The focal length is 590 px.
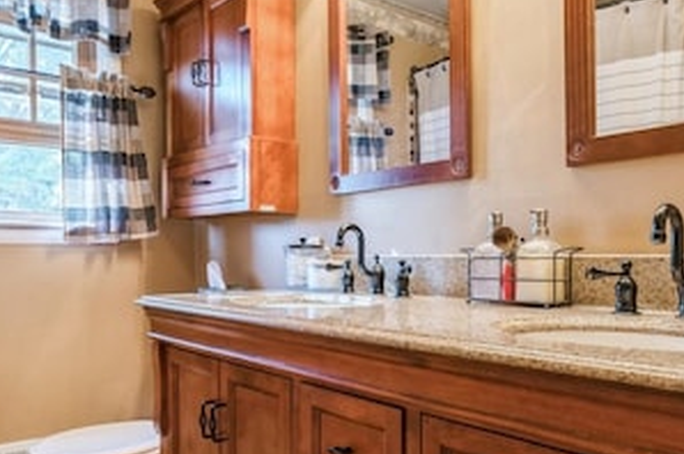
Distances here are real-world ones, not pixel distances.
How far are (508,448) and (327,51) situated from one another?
1.61 meters

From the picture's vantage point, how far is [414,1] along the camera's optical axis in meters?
1.77

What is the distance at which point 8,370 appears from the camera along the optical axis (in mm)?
2233

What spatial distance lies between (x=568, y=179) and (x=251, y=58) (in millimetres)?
1231

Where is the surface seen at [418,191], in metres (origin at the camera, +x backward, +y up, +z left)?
(-1.74, 0.10, -0.23)

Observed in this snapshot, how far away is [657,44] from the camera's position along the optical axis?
1.25 m

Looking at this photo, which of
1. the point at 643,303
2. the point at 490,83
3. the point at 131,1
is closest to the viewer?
the point at 643,303

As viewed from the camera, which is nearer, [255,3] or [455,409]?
[455,409]

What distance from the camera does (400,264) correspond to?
1735mm

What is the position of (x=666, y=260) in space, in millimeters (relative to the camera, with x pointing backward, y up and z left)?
(-1176, -72, -664)

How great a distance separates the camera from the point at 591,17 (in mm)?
1350

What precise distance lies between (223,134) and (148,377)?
1.14 m

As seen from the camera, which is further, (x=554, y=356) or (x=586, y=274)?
(x=586, y=274)

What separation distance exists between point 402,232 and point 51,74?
160cm

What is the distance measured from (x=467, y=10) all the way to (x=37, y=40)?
5.68 ft

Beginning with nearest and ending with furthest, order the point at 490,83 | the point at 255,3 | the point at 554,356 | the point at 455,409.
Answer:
the point at 554,356, the point at 455,409, the point at 490,83, the point at 255,3

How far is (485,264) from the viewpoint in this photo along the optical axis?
1.41 m

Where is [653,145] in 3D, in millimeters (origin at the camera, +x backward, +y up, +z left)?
(-1215, 163, -645)

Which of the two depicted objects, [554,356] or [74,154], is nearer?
[554,356]

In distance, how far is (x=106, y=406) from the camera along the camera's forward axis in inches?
96.6

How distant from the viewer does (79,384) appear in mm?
2384

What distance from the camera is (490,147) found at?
1.55 meters

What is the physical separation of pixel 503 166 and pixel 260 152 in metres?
0.93
